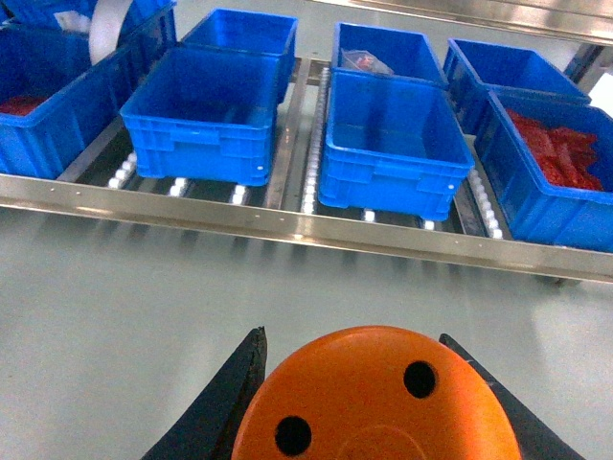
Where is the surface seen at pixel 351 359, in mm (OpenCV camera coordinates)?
(7, 22, 68)

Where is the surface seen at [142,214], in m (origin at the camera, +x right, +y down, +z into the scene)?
(-0.399, -0.058, 0.898)

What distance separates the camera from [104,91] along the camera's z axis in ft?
3.256

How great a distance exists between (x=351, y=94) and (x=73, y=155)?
770 millimetres

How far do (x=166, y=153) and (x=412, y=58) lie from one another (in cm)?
108.0

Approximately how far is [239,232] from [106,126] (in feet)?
1.618

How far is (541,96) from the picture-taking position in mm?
1181

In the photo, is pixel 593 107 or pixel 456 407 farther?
pixel 593 107

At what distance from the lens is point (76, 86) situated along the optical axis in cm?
86.6

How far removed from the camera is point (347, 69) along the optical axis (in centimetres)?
112.1

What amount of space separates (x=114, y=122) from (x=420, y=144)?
89.8 cm

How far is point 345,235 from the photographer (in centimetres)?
90.6

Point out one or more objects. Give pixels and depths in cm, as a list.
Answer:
- orange cap (373, 402): 6.6 cm

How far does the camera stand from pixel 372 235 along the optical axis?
0.904 m

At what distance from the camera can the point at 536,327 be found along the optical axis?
1184mm

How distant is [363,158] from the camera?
32.78 inches

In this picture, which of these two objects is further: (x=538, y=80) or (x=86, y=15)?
(x=538, y=80)
